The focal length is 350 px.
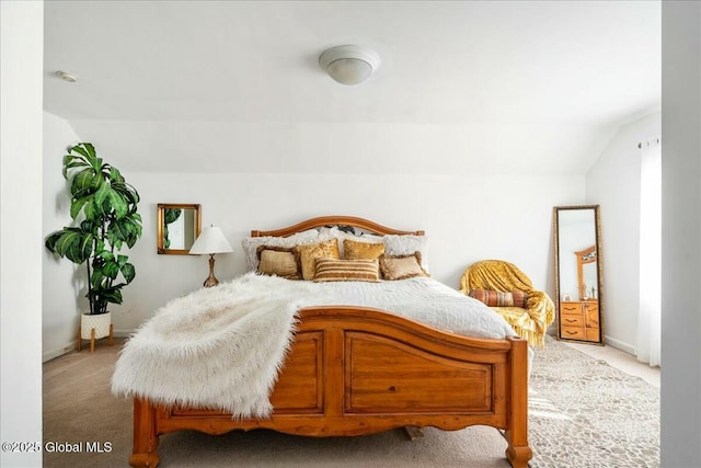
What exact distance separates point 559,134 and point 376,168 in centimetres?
191

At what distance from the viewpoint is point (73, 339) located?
3.50 meters

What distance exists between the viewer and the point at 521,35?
6.81 ft

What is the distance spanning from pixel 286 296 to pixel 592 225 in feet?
11.4

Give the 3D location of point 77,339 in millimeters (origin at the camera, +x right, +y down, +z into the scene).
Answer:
(-2753, 1059, 3529)

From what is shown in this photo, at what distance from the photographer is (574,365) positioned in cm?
307

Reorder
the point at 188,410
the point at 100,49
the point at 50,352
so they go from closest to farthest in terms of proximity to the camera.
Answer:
the point at 188,410, the point at 100,49, the point at 50,352

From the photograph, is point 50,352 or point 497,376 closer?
point 497,376

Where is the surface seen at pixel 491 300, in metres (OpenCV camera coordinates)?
(1.44, 0.68, 3.57)

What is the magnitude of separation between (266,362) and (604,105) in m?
3.44

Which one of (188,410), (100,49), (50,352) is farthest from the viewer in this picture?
(50,352)

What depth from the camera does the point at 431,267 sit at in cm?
402

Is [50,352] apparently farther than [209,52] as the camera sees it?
Yes

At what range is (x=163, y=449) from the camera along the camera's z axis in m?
1.88

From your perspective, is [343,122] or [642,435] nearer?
[642,435]

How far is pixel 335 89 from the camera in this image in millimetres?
2807

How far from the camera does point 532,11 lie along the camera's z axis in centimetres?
186

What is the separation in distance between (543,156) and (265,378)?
3645mm

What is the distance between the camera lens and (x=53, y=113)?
128 inches

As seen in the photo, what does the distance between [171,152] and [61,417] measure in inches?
98.8

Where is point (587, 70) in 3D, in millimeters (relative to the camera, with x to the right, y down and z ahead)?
(1669, -1148, 2465)

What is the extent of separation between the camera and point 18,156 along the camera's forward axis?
26.2 inches

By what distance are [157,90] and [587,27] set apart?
301 centimetres
